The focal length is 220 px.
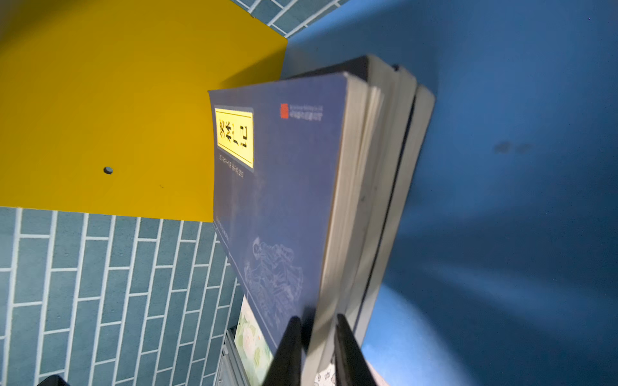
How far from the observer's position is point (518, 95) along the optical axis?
0.260ft

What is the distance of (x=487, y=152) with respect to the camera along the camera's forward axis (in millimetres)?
85

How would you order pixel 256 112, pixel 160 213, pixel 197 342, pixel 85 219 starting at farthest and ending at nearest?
pixel 197 342 → pixel 85 219 → pixel 160 213 → pixel 256 112

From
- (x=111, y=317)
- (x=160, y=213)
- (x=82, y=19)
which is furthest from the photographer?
(x=111, y=317)

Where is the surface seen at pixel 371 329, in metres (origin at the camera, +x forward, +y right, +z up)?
(0.116, 0.030, -0.063)

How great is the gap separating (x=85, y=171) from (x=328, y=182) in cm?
21.2

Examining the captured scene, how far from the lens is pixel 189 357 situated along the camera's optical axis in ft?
2.00

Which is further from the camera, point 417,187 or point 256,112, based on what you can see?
point 256,112

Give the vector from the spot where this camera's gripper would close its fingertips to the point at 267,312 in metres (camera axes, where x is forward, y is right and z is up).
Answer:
(0.031, -0.025, -0.009)

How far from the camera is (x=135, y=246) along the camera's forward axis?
479 millimetres

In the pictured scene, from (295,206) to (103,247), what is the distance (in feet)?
1.84

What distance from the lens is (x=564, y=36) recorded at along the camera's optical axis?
0.07 meters

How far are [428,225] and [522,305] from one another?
0.04 m

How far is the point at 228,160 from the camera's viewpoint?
0.18 m

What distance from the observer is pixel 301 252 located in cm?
9.3

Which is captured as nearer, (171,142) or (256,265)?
(256,265)

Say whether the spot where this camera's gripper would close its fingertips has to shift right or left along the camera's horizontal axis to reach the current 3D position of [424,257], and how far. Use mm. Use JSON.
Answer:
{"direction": "right", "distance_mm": 51}

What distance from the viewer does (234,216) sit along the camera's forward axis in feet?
0.57

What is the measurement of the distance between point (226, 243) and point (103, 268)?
45.5 centimetres

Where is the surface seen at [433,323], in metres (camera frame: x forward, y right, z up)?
(0.093, 0.051, -0.049)

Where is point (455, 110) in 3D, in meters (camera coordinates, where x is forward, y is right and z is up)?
(0.095, 0.062, 0.038)

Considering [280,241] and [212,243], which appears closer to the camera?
[280,241]

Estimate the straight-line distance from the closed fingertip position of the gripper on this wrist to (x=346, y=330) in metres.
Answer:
0.02

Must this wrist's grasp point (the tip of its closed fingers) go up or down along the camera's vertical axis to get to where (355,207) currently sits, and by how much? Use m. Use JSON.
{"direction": "up", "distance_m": 0.048}

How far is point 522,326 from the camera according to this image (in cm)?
7.2

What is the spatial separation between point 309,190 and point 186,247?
1.848 ft

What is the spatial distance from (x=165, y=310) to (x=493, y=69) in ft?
2.32
